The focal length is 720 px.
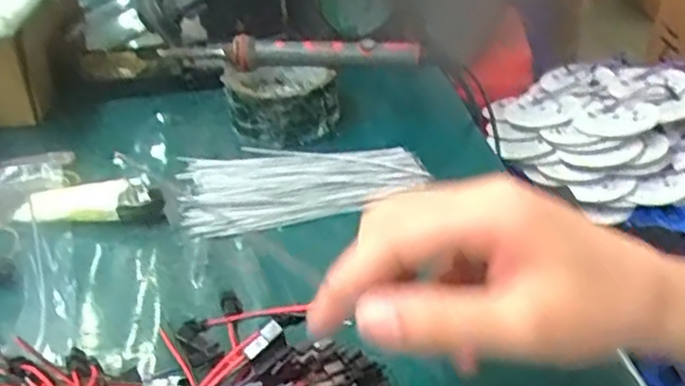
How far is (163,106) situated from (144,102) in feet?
0.050

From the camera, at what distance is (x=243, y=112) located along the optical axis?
1.703 ft

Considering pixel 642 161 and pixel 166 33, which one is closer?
pixel 166 33

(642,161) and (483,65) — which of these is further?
(483,65)

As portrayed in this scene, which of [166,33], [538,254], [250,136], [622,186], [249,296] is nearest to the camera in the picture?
[538,254]

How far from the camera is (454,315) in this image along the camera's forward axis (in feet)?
0.805

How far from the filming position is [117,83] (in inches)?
23.62

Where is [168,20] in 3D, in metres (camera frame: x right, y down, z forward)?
(-0.144, -0.143, 0.594)

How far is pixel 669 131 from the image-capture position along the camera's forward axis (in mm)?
1072

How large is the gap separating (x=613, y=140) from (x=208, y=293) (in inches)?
31.81

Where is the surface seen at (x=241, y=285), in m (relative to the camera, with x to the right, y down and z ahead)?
(-0.055, 0.051, 0.394)

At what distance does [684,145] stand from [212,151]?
2.672 ft

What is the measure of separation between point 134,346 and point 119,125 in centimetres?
25.2

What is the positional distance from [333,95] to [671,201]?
68.6 centimetres

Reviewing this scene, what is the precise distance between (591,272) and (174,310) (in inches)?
8.59

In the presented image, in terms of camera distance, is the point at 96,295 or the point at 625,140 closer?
the point at 96,295

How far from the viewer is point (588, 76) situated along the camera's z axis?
46.72 inches

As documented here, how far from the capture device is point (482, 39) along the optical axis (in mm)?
1222

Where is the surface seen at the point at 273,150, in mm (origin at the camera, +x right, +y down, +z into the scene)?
(-49, -30, 514)

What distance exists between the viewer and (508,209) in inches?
9.93

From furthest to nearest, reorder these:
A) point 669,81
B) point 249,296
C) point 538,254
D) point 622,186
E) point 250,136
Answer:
point 669,81
point 622,186
point 250,136
point 249,296
point 538,254

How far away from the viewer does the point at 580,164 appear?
1044 mm

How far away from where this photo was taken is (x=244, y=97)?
516 mm
